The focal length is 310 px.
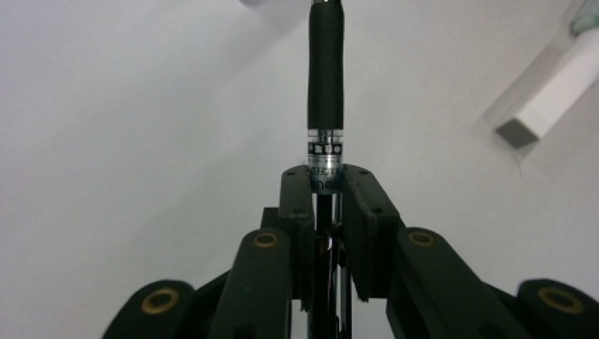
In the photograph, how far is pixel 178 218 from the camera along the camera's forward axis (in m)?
0.153

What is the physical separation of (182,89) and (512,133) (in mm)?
191

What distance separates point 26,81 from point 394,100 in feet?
0.686

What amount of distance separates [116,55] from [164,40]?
2.9 centimetres

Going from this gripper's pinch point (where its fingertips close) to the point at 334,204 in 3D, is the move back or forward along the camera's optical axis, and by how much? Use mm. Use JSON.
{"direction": "back", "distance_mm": 23}

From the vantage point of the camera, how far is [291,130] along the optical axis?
0.173m

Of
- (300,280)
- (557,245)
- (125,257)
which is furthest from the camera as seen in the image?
(557,245)

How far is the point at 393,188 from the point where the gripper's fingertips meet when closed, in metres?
0.069

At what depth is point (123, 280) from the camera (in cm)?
14.3

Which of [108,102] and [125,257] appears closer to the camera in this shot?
[125,257]

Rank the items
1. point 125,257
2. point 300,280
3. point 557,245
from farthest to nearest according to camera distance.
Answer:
1. point 557,245
2. point 125,257
3. point 300,280

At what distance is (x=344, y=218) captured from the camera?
87 mm

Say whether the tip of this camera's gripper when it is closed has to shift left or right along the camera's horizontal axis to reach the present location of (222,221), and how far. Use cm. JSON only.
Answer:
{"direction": "left", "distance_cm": 4.9}

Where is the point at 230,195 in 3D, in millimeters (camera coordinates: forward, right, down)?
(159, -36, 13)

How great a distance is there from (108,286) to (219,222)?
58mm

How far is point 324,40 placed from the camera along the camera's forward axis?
0.267 ft

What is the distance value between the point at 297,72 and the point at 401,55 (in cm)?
6.9

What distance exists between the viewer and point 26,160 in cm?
15.5

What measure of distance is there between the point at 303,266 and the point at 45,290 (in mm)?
139

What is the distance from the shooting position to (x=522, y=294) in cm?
5.5

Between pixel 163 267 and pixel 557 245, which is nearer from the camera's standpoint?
pixel 163 267

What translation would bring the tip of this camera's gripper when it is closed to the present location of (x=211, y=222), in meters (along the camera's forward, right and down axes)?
(0.041, -0.054, 0.019)

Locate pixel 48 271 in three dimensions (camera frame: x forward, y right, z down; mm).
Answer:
(141, -116, 47)

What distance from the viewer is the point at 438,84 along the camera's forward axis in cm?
19.2

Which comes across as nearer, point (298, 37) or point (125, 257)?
point (125, 257)

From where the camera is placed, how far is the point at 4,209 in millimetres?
147

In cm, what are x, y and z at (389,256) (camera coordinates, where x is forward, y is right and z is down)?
(7.2, 2.1, 2.0)
